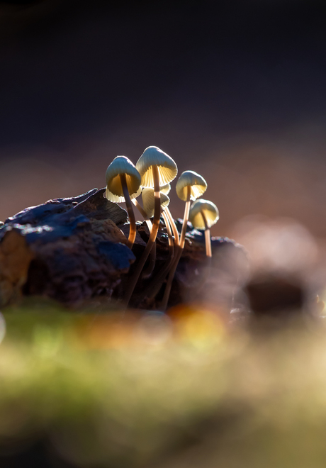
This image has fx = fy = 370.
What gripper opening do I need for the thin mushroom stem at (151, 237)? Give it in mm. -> Close to 2 millimeters.
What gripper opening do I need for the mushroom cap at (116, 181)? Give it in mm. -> Close to 10 millimeters.
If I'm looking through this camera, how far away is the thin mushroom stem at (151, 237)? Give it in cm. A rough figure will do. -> Maybe 12 centimeters.
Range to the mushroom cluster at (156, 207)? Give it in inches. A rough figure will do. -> I'd estimate 5 inches.
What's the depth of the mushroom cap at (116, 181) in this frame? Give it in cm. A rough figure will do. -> It's about 12 centimeters away.
